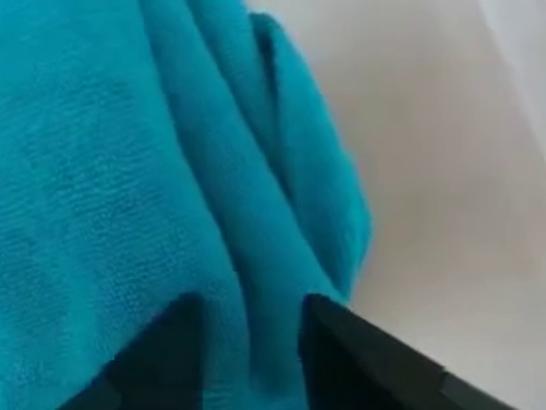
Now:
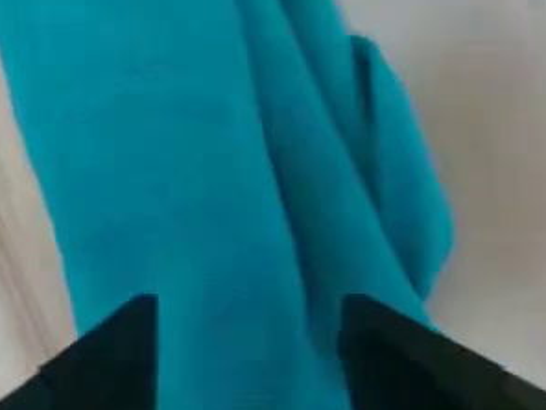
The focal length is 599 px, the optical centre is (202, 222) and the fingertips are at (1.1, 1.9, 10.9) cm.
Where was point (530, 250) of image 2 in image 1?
[453, 239]
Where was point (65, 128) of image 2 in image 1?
out of view
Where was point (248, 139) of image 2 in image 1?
[154, 122]
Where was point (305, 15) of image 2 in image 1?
out of view
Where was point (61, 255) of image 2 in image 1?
out of view
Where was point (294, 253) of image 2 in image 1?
[225, 249]
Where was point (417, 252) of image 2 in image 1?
[336, 246]
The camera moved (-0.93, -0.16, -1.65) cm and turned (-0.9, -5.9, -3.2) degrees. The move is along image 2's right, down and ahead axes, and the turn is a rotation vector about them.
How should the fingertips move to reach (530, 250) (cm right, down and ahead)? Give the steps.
Same point in image 1: (453, 239)
Lens distortion: small
With the camera's turn undone = (453, 239) rotated by (0.9, 5.9, 3.2) degrees = (528, 247)
Parallax in y = 247 - 250 = -3 px, too small to triangulate
Estimated depth ≈ 14.2 cm
Right of the camera = (x - centre x) * depth / focal length = (530 - 202) * 14.2 / 599 = 7.8 cm
Down from the camera = (y - centre y) * depth / focal length = (250 - 222) * 14.2 / 599 = 0.7 cm
Offset = (right, down, depth) - fingertips = (7.8, 0.7, 14.2) - (1.1, 1.9, 10.9) = (6.7, -1.2, 3.3) cm
Between the fingers? no
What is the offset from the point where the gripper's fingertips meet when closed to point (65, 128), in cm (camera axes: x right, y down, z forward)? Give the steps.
Same point in image 1: out of view, so can't triangulate
Estimated depth ≈ 16.2 cm
Right of the camera = (x - centre x) * depth / focal length = (65 - 202) * 16.2 / 599 = -3.7 cm
Down from the camera = (y - centre y) * depth / focal length = (128 - 222) * 16.2 / 599 = -2.5 cm
Offset = (right, down, depth) - fingertips = (-3.7, -2.5, 16.2) - (1.1, 1.9, 10.9) = (-4.8, -4.4, 5.3) cm
Between the fingers? no
